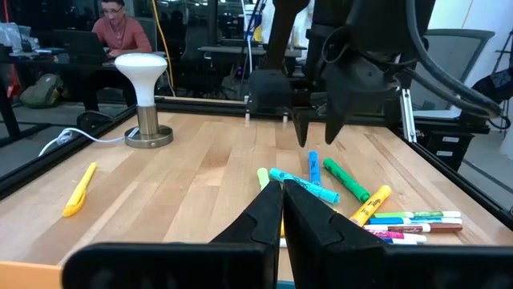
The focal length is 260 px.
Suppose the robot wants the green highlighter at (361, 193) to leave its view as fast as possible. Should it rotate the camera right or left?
left

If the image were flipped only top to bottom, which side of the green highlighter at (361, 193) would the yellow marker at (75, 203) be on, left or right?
left

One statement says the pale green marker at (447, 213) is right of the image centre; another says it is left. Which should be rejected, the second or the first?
the second

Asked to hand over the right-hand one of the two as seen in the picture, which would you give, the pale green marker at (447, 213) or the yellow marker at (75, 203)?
the pale green marker

